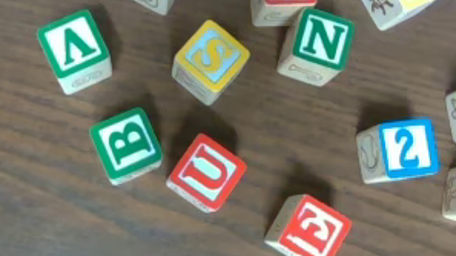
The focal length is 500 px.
Q1. What would you say the width of the red-bordered cube at (x=211, y=169) is?
A1. roughly 3.0 centimeters

Q2. What's the camera depth reading for the yellow cube at (x=211, y=59)?
A2. roughly 26.4 centimeters

